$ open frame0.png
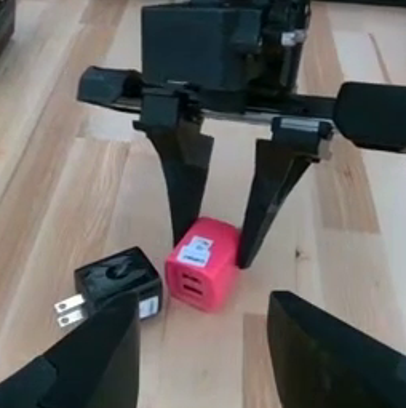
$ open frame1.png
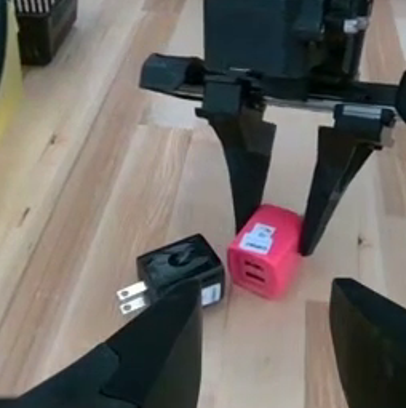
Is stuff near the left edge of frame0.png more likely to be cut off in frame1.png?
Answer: no
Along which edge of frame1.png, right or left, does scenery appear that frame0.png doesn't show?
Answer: left
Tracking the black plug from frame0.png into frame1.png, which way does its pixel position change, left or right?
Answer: right
